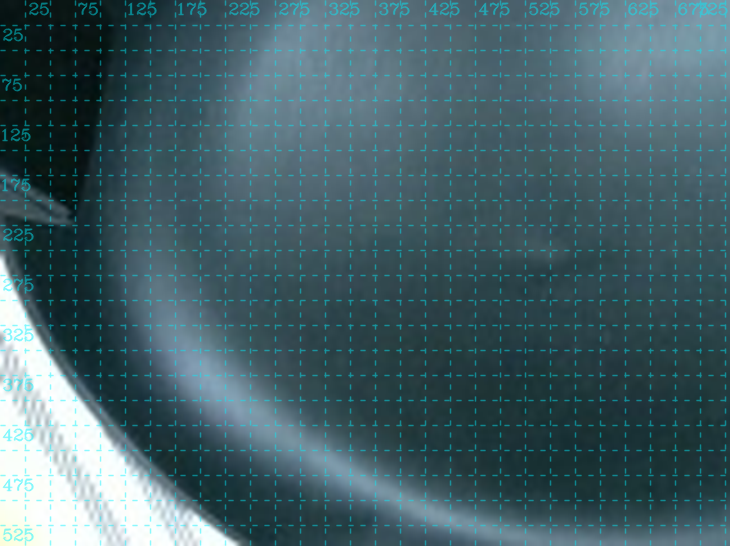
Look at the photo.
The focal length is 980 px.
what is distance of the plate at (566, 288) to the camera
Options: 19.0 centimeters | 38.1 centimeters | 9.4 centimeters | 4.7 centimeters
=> 19.0 centimeters
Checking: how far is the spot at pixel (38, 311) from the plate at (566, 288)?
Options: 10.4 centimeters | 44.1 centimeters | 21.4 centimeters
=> 10.4 centimeters
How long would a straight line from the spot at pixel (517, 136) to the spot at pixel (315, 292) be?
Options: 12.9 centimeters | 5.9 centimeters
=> 5.9 centimeters
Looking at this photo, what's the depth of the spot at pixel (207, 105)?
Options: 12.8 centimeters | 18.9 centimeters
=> 18.9 centimeters
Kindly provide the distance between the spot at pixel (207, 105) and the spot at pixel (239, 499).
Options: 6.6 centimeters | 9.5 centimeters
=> 9.5 centimeters
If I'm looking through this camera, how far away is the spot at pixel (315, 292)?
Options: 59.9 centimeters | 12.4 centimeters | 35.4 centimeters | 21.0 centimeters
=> 21.0 centimeters
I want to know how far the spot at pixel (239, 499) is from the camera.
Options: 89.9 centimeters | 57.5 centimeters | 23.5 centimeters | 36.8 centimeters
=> 23.5 centimeters
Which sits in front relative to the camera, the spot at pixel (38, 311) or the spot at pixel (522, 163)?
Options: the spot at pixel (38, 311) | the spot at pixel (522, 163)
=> the spot at pixel (522, 163)
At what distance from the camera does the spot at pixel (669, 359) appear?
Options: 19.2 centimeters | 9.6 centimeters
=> 19.2 centimeters
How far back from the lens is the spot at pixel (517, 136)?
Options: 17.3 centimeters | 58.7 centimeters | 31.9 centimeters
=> 17.3 centimeters
